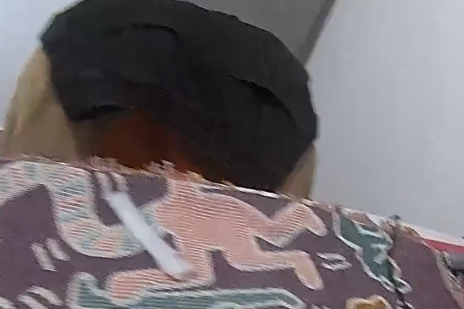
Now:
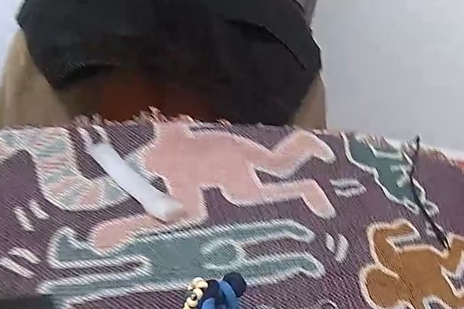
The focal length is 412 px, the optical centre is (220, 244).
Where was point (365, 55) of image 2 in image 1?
[350, 118]
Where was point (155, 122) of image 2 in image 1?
[167, 176]
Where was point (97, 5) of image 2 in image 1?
[122, 44]
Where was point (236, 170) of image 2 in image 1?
[239, 234]
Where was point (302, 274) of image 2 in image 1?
out of view
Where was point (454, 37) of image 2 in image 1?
[439, 114]
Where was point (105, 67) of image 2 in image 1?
[121, 108]
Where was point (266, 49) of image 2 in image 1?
[271, 113]
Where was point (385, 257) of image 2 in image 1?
out of view
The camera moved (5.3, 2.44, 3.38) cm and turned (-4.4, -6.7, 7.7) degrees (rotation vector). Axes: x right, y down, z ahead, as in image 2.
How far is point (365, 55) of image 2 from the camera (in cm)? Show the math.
Match in image 1: (350, 118)
Lens distortion: too large to triangulate
Estimated depth ≈ 128.4 cm
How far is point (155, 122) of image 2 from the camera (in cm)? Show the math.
Match in image 1: (167, 176)
Lens distortion: too large to triangulate
Estimated depth ≈ 41.4 cm
